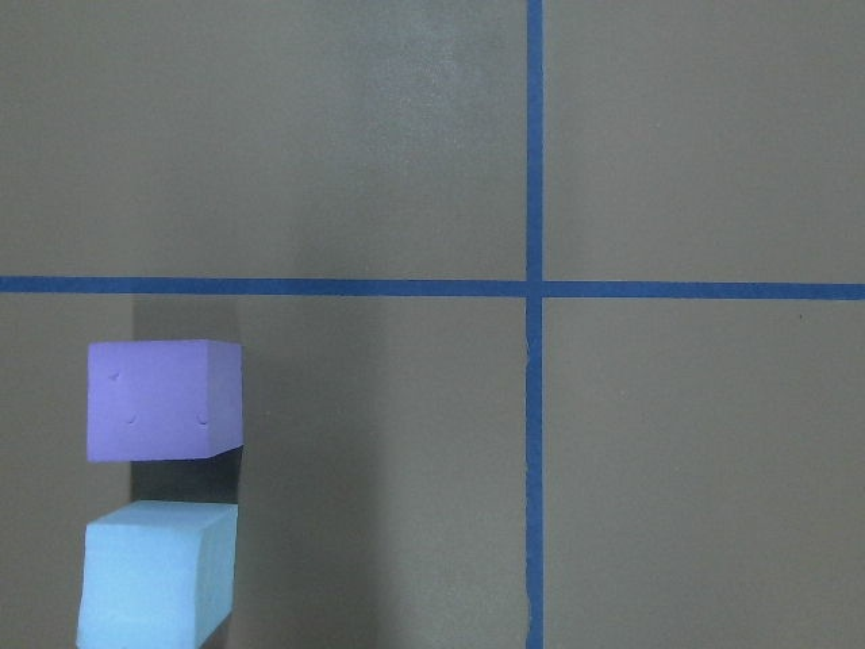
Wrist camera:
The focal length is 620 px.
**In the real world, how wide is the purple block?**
roughly 8.0 centimetres

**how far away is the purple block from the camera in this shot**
roughly 31.7 centimetres

